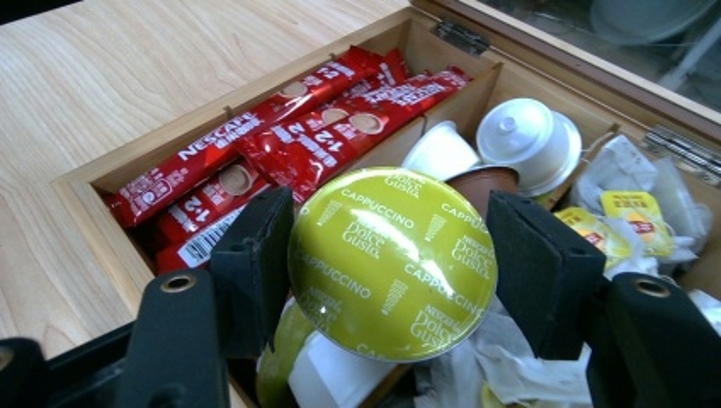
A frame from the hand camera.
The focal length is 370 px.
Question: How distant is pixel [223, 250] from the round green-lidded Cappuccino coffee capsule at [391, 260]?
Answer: It's about 34 mm.

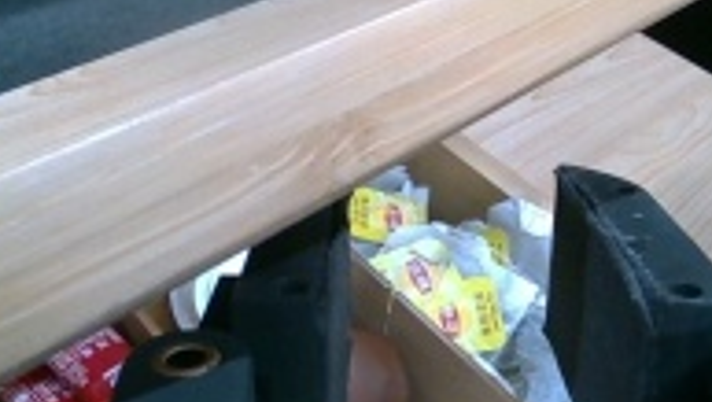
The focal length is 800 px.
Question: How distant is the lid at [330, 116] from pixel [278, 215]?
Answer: It's about 11 mm.

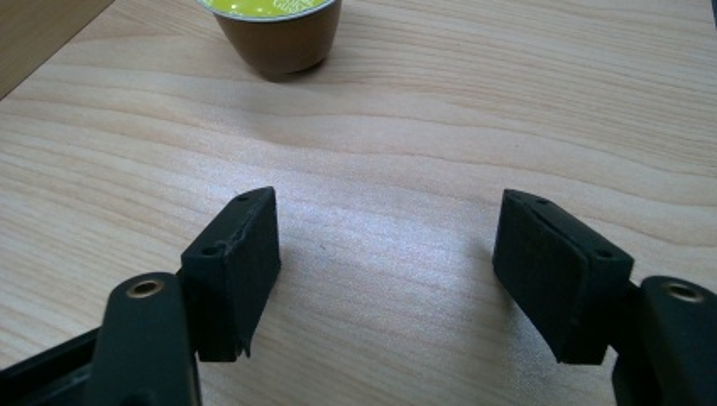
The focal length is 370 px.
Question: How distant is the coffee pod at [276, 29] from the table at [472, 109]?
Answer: It's about 73 mm.

